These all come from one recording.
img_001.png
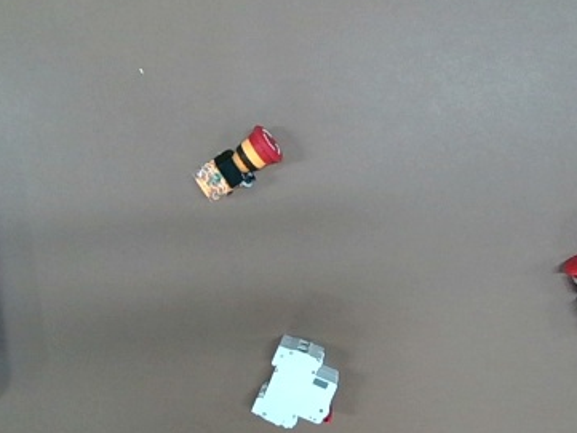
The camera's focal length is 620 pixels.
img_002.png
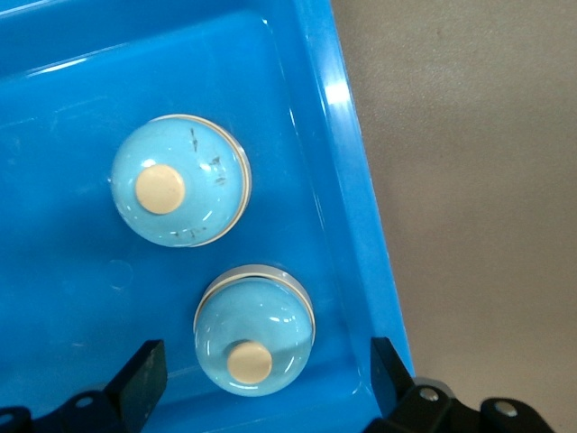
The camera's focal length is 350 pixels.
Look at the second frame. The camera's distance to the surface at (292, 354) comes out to sixteen centimetres.
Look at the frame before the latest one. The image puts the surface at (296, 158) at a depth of fifty-nine centimetres.
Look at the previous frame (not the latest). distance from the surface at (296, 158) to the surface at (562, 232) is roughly twenty-six centimetres
